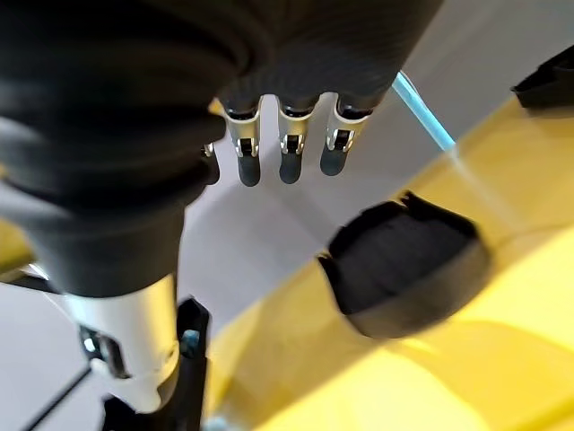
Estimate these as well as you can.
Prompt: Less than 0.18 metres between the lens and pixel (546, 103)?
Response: No

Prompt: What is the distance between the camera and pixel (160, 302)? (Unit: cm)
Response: In camera coordinates, pixel (160, 302) has a depth of 7.5 centimetres.

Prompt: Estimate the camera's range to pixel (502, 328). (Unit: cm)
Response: Looking through the camera, pixel (502, 328) is about 18.1 centimetres away.

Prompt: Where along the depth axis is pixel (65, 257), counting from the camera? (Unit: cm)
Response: The range from the camera to pixel (65, 257) is 5.8 centimetres.

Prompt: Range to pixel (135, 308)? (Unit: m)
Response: Relative to the camera, pixel (135, 308) sits at a depth of 0.071 metres.

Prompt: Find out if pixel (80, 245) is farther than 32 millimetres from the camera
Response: Yes

